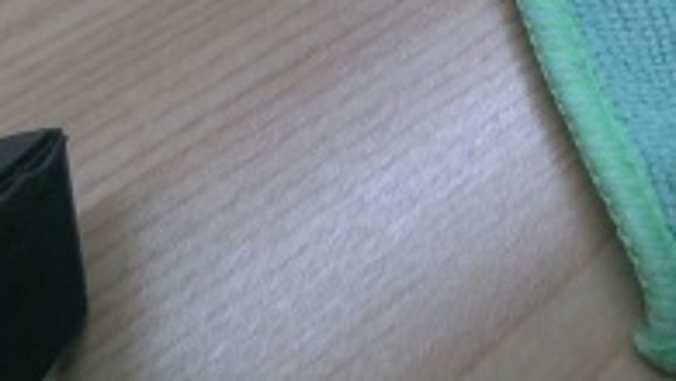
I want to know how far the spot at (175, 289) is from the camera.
0.10 metres
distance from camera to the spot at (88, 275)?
0.10 metres
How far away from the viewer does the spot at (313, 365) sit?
0.10 metres
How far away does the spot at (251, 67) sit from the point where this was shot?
0.11 metres
